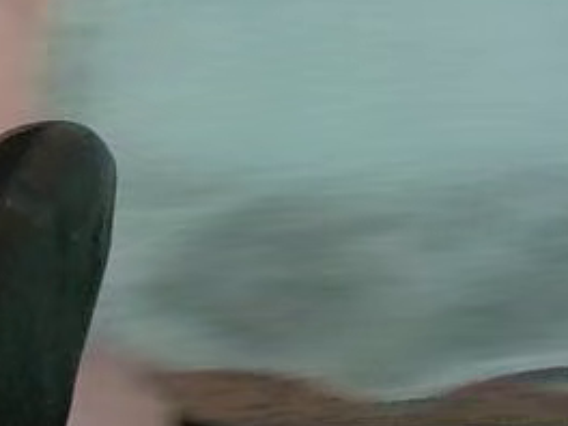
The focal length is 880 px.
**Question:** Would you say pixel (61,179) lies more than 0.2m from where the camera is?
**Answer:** no

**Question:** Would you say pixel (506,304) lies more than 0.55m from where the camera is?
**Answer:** no

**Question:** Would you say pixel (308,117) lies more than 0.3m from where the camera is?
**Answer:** no

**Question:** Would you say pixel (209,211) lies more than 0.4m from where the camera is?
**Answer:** no

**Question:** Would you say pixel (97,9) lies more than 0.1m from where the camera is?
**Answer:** yes

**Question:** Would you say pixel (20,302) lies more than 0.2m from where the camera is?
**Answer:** no

